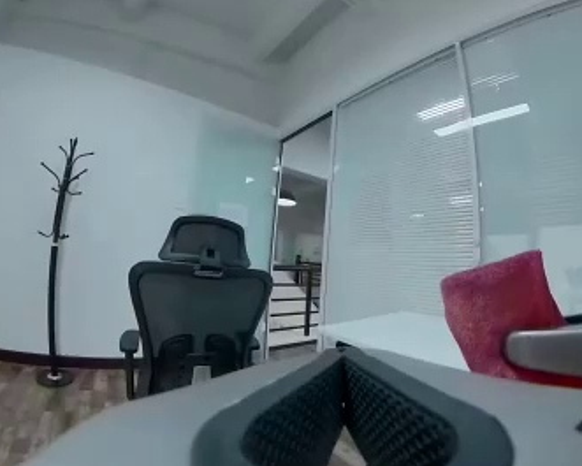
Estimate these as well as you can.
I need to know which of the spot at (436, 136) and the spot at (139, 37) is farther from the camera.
the spot at (139, 37)
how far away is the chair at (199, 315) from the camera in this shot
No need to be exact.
99 cm
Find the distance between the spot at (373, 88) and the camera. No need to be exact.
173 cm
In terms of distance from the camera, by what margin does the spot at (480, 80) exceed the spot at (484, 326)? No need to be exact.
90 cm
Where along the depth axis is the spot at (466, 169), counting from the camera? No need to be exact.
114 cm
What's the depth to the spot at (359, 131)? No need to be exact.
182 cm
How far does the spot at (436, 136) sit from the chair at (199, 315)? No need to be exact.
148 cm
